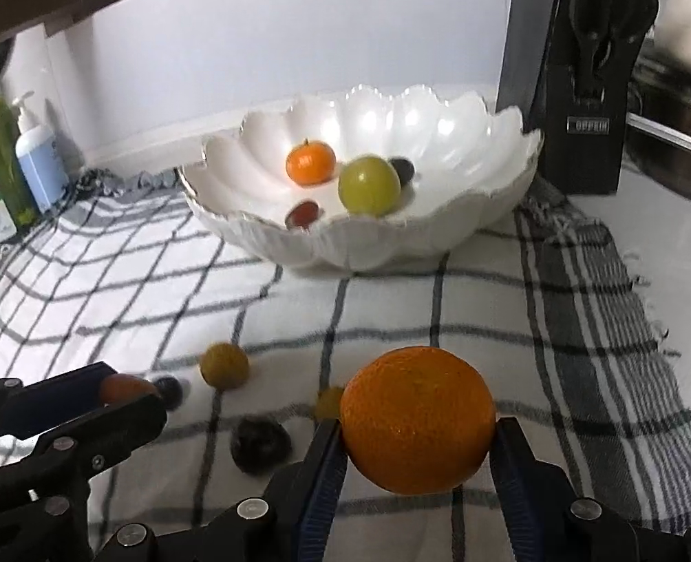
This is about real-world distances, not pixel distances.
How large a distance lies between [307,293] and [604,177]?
0.910 ft

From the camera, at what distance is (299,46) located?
43.5 centimetres

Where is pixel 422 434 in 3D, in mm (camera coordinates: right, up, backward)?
(18, -37, -97)

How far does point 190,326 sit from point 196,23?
367 mm

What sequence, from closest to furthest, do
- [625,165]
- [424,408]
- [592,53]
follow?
[424,408] < [592,53] < [625,165]

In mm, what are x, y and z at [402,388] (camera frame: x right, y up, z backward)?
(14, -27, -104)

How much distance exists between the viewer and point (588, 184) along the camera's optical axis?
0.33m

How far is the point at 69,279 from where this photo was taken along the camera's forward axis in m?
0.36

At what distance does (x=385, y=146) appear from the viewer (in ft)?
1.35

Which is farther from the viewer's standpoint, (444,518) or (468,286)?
(468,286)

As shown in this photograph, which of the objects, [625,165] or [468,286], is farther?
[625,165]

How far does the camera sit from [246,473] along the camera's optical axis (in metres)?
0.18

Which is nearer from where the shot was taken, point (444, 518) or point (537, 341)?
point (444, 518)

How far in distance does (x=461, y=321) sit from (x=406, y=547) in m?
0.13

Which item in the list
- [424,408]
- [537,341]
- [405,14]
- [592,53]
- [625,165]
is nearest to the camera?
[424,408]

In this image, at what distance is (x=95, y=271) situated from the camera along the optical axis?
35.6 centimetres

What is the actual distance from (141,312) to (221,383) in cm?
11.9

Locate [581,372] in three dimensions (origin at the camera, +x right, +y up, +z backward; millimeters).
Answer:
(123, -48, -194)

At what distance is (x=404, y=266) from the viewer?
28.4cm

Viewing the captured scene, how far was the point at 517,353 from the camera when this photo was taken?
21.2cm

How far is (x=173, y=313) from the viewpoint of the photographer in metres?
0.29

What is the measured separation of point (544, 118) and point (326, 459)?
1.046 ft

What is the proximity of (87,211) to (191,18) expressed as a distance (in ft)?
0.85
